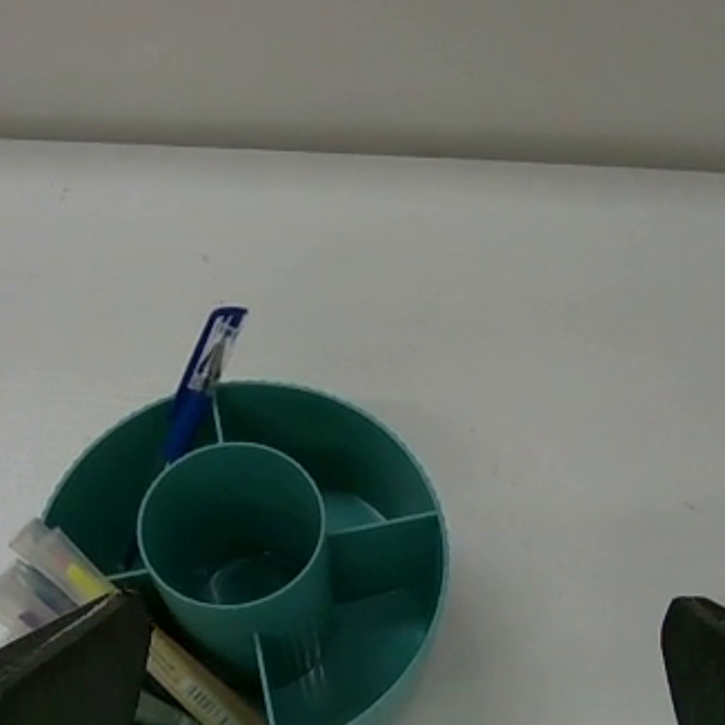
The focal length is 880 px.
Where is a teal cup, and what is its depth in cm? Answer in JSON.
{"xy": [232, 517], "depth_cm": 33.2}
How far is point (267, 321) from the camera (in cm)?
47.7
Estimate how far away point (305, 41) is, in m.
0.482
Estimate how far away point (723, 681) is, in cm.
12.0
